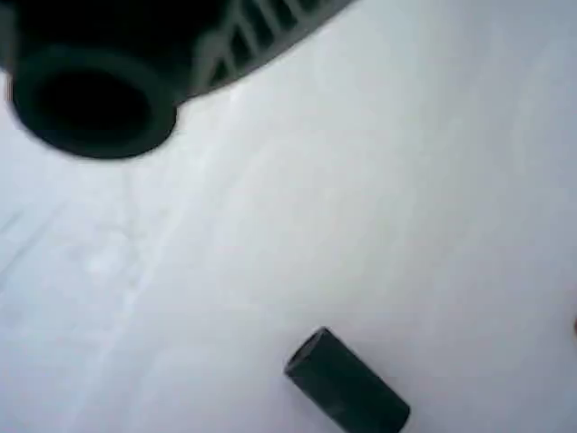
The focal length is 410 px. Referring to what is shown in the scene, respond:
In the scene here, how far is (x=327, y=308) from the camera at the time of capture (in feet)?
0.94

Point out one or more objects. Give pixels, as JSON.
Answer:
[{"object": "black sleeve", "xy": [93, 106]}]

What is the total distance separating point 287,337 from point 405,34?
0.726 feet

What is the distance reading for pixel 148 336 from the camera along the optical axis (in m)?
0.28

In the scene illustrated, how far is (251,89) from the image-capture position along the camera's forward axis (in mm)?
276

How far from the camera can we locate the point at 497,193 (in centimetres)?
28.8

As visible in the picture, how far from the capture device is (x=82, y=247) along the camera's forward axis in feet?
0.90

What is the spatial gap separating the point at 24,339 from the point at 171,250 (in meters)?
0.11

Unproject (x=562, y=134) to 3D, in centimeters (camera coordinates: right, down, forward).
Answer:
(19.0, -5.7, 28.9)

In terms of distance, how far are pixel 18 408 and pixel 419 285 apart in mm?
285

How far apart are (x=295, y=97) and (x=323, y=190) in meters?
0.07

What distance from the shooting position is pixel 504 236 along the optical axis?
28.9 centimetres

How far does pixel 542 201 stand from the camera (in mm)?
290

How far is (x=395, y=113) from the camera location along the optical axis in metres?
0.28

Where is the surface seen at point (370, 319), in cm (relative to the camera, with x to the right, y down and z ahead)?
(5.7, 7.1, 28.7)
